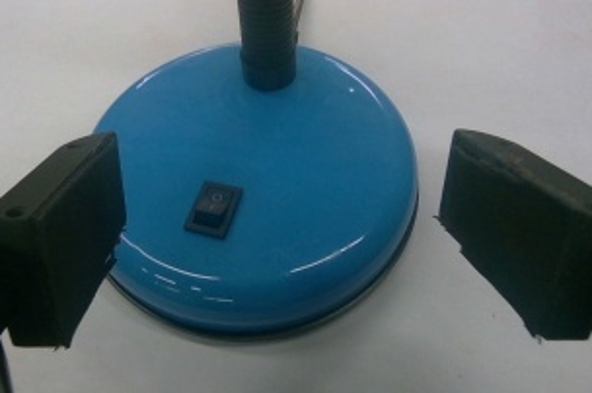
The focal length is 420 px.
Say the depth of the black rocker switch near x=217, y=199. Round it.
15 cm

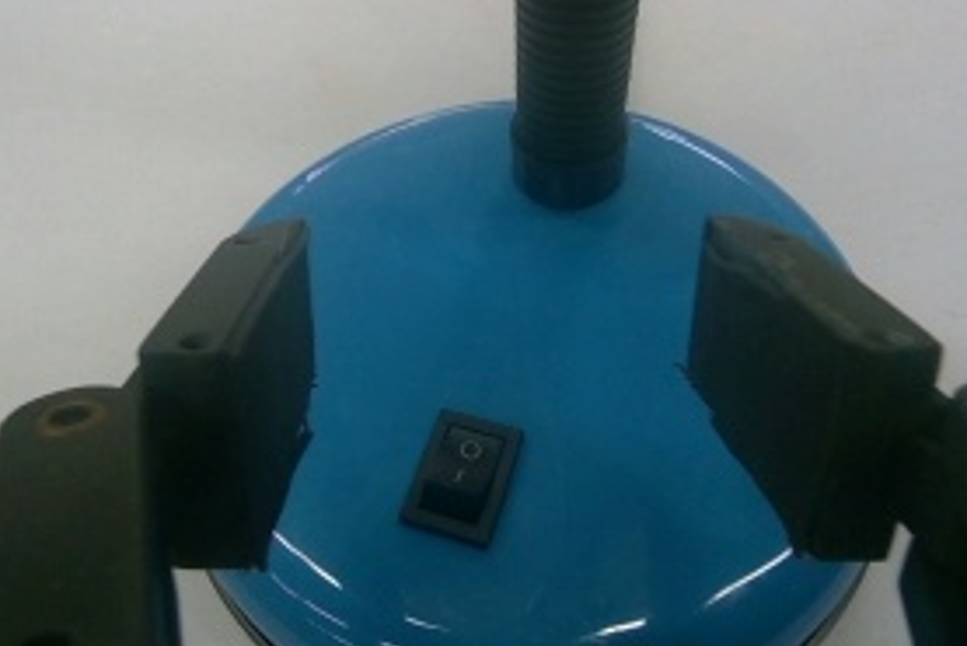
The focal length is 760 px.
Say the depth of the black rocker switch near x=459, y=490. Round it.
12 cm

